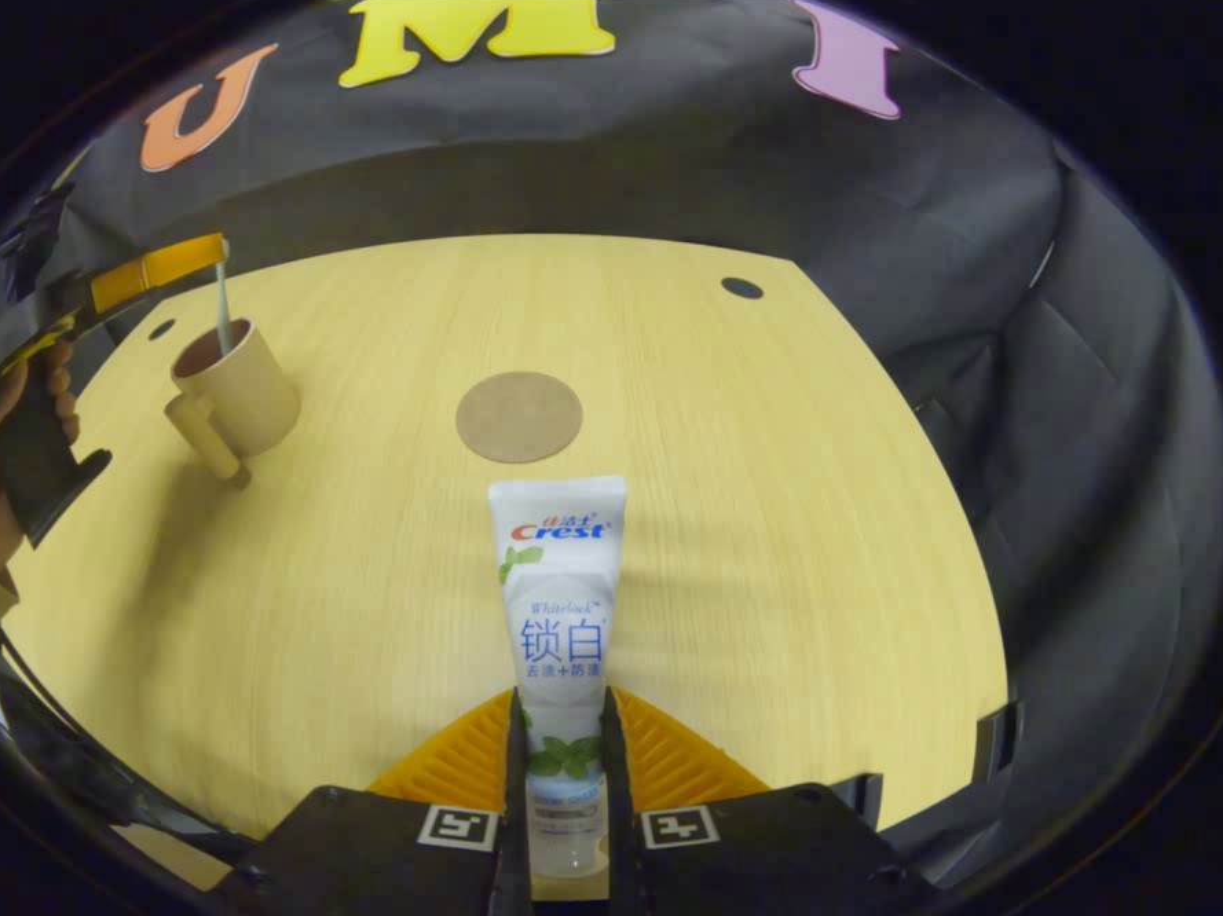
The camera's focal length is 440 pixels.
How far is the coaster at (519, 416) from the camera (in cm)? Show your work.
True size ~ 9.2 cm
Opposite edges: (456, 418), (583, 418)
Apparent size = 583 - 456 = 127 px
Depth = focal length * true size / apparent size = 440 * 9.2 / 127 = 31.9 cm
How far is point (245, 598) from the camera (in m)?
0.220
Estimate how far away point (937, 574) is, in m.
0.250
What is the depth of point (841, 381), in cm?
35.9
